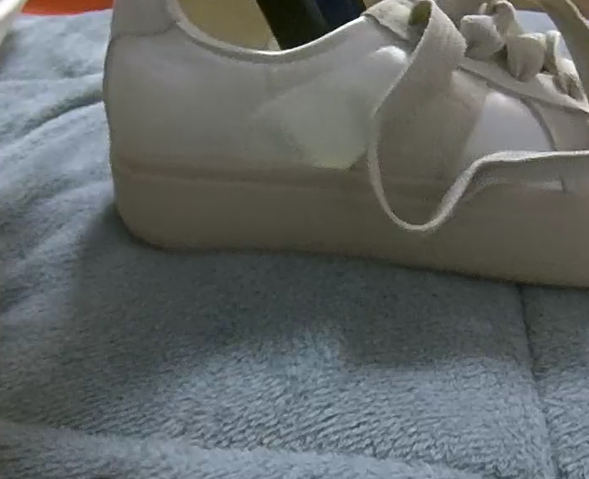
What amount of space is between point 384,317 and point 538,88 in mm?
88

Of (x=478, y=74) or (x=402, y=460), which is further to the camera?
(x=478, y=74)

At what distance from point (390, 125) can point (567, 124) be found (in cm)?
5.7

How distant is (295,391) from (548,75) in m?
0.130

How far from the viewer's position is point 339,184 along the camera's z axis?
18.9 cm

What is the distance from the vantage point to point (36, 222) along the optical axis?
0.240 metres

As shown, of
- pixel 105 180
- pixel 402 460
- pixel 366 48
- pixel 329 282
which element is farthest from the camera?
pixel 105 180

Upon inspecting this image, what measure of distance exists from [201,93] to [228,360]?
8.0 centimetres

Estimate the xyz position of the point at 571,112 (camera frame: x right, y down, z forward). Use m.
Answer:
(0.085, -0.042, 0.181)

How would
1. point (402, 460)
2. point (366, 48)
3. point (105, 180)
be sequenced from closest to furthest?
point (402, 460), point (366, 48), point (105, 180)

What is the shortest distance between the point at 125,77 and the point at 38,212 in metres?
0.086

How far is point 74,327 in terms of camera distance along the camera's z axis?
0.188m

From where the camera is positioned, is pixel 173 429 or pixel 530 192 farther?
pixel 530 192

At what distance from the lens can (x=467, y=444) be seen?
147 mm

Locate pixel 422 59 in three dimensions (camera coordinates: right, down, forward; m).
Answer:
(0.035, -0.052, 0.171)

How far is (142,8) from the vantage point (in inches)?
7.24

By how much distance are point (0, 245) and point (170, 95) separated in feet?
0.320

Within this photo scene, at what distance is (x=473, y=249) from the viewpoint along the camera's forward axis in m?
0.193

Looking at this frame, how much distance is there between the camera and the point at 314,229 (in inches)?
7.97

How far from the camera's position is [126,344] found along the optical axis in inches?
7.14

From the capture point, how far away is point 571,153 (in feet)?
0.575

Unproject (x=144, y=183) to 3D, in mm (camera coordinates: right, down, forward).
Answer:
(-49, -19, 203)

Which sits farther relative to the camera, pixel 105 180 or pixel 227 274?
pixel 105 180
